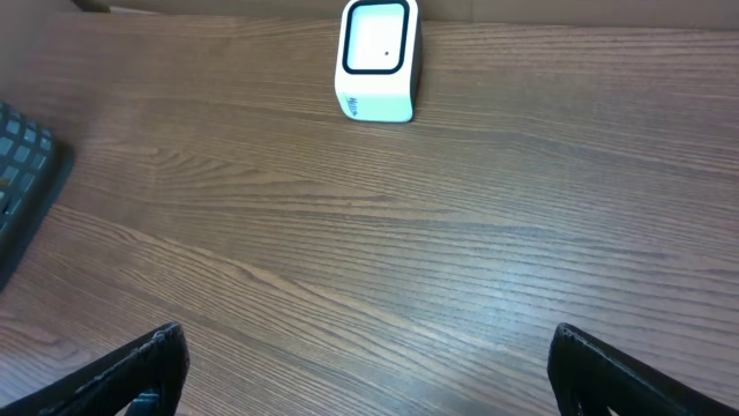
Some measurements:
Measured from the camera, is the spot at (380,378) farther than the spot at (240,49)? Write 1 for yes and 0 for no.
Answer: 0
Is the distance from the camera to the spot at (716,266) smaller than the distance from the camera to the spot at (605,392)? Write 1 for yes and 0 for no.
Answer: 0
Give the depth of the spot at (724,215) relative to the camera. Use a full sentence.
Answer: From the viewpoint of this photo, the spot at (724,215) is 332 mm away.
